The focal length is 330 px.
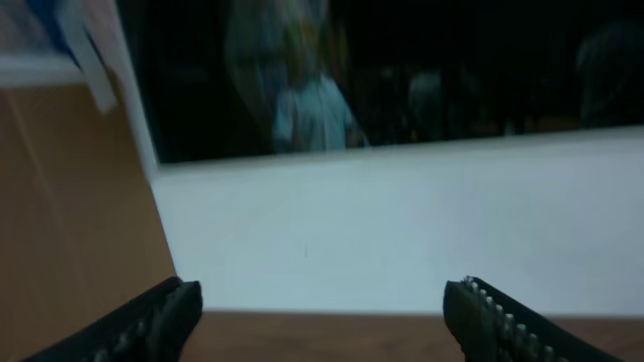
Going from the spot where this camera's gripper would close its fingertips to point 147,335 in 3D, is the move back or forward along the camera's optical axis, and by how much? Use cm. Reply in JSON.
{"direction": "back", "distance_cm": 2.0}

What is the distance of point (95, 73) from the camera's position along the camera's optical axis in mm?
618

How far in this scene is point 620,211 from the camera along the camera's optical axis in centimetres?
60.6

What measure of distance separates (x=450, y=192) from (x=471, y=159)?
76mm

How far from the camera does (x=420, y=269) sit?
27.92 inches

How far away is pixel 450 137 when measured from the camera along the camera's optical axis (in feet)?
2.129

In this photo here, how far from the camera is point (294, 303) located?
2.603ft

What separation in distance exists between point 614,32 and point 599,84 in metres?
0.086

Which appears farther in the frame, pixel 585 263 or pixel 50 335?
pixel 585 263

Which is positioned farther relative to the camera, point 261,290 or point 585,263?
point 261,290

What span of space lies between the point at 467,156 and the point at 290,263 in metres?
0.450

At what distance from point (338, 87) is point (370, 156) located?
0.153 meters

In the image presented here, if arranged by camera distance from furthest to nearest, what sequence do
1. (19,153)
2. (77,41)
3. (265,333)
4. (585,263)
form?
(265,333) > (585,263) > (77,41) > (19,153)

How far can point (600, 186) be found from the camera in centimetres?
59.9

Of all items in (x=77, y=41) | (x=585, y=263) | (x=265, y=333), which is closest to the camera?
(x=77, y=41)

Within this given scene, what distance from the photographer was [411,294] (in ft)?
2.398

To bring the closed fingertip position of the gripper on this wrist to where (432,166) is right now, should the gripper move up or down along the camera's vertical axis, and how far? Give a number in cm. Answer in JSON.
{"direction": "up", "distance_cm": 6.3}

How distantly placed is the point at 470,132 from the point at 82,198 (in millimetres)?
735

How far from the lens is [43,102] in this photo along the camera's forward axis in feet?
1.716

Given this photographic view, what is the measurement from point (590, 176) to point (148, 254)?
3.003ft

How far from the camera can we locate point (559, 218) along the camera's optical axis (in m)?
0.627

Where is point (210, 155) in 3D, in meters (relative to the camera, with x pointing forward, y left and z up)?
(0.751, 0.261, 0.060)

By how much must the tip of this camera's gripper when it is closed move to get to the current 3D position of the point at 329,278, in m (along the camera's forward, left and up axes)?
(0.660, -0.013, -0.190)

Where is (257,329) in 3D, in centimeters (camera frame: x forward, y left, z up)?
(76.9, 15.9, -35.0)

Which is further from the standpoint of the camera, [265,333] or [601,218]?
[265,333]

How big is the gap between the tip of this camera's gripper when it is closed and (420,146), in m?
0.595

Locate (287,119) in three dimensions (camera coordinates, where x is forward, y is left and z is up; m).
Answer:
(0.696, 0.079, 0.132)
